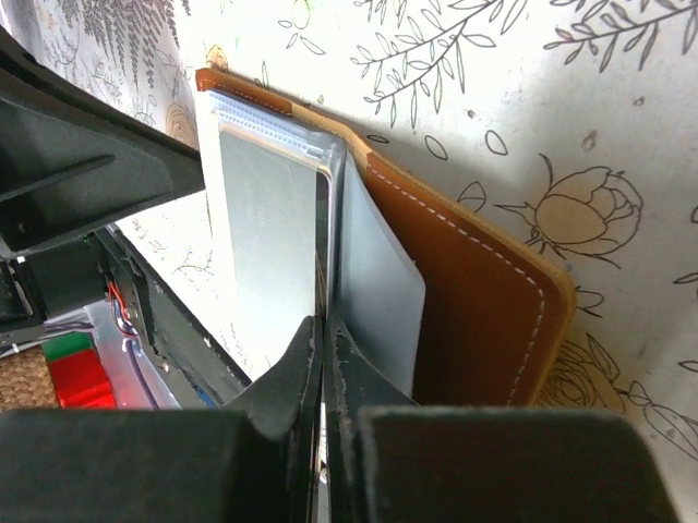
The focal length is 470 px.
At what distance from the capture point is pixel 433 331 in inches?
4.63

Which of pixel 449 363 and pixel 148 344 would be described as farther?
pixel 148 344

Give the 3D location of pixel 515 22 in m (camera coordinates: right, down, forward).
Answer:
(0.030, -0.043, 0.087)

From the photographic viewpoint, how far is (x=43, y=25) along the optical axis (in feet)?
1.190

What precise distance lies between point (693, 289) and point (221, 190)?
146 millimetres

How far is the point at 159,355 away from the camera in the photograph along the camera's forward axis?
0.384m

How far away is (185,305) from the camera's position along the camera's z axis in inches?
12.15

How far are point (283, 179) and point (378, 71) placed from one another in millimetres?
45

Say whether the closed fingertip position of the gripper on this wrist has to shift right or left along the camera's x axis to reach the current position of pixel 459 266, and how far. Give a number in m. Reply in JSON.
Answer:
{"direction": "right", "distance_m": 0.032}

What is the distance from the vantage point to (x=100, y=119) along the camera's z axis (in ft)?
0.565

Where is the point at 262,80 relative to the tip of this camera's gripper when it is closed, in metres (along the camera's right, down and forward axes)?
(-0.021, -0.079, 0.004)

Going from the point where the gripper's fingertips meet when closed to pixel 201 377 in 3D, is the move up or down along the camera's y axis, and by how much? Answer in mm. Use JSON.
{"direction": "down", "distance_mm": 61}

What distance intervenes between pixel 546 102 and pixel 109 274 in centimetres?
40.7

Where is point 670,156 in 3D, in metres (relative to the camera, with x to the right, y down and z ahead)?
(0.050, -0.016, 0.075)

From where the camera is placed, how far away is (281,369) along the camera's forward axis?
0.311 feet

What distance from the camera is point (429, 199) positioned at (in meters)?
0.109

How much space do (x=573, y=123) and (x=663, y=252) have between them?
0.087 feet

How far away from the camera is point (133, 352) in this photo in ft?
1.604

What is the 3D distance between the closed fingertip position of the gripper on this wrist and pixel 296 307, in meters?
0.021

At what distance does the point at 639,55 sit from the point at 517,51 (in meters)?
0.021

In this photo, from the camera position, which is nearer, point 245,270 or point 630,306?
point 630,306

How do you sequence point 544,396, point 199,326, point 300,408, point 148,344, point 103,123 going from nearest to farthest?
point 300,408 < point 544,396 < point 103,123 < point 199,326 < point 148,344

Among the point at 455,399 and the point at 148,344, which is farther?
the point at 148,344

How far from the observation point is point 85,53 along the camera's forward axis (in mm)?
297

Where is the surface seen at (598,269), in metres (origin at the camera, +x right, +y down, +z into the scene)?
(0.046, 0.002, 0.089)

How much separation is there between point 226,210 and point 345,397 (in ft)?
0.382

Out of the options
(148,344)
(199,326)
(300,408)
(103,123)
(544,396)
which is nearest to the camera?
(300,408)
